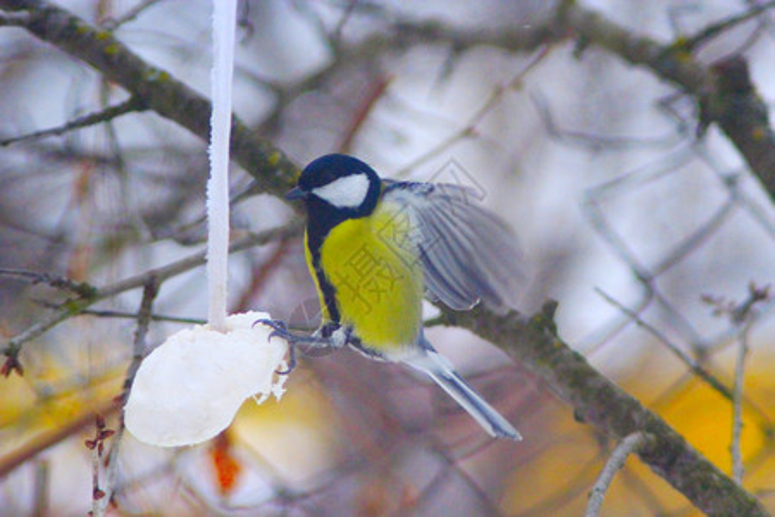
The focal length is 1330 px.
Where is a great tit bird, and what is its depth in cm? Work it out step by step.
Location: (400, 267)
Endpoints: (310, 164), (517, 436)
Apparent span = sqrt((517 - 310)^2 + (436 - 164)^2) = 342 px
Actual span ≈ 14.0 cm
Depth = focal length * actual span / apparent span = 1330 * 14.0 / 342 = 54.4 cm
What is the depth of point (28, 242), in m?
0.682
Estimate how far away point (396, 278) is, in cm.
55.2
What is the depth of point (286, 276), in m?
0.652
